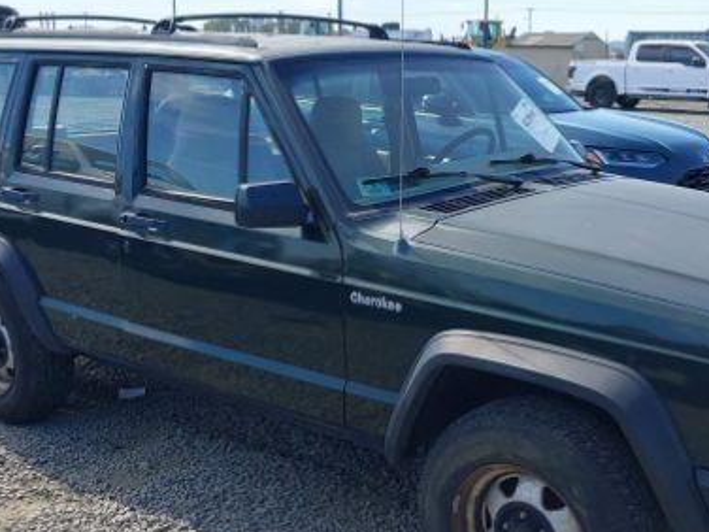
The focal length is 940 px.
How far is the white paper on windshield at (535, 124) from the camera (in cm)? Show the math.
Opposite edges: (515, 104), (557, 144)
Actual span ≈ 25.8 cm
Span in pixels = √((557 − 515)² + (144 − 104)²) = 58 px
Distance = focal length × actual span / span in pixels = 940 × 25.8 / 58 = 418.1 cm
